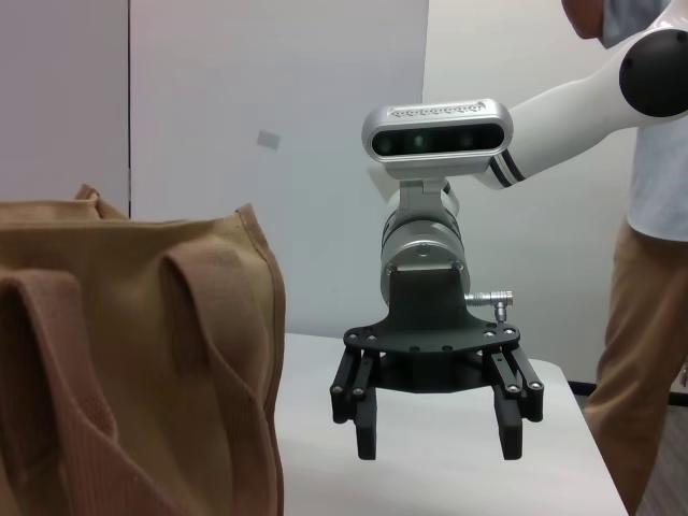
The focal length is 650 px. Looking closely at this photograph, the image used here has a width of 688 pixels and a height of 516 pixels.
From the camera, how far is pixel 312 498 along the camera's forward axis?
0.53 meters

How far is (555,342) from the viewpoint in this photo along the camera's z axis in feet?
7.09

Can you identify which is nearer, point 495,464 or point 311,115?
point 495,464

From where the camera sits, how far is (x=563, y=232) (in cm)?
207.5

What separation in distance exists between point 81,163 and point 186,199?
0.17 metres

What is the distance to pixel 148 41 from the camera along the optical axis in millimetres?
922

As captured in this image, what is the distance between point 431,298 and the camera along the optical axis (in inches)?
16.33

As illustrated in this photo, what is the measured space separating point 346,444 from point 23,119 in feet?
1.57

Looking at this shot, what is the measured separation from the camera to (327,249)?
94.0 cm

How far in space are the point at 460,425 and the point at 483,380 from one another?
290mm

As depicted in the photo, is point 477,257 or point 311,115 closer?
point 311,115

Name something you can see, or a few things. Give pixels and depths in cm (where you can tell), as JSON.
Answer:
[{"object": "person", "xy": [646, 323], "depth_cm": 121.5}, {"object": "bag", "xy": [128, 355]}]

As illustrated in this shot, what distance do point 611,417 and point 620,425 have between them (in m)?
0.02

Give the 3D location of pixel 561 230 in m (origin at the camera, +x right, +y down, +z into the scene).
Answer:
(0.708, -0.096, 2.074)

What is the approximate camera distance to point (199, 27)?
0.91m

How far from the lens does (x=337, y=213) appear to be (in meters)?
0.93

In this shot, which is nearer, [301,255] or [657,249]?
[301,255]

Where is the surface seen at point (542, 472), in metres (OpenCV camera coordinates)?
(0.179, 0.185, 0.576)
